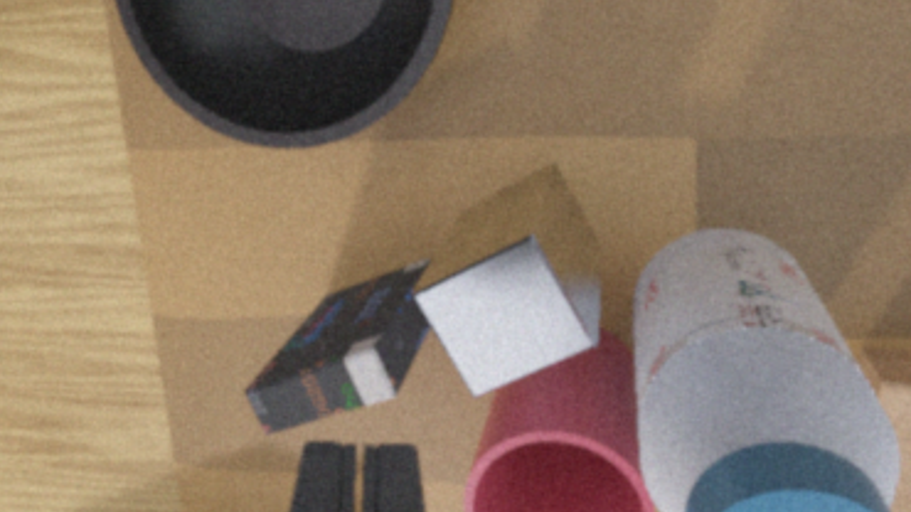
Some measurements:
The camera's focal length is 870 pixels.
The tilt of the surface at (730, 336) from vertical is 1 deg.
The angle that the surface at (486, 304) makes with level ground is 0 deg.
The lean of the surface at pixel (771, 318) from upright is 0 deg.
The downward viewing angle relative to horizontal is 69 deg.
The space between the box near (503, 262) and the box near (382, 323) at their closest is 1.5 cm.
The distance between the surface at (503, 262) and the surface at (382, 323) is 4.1 cm.
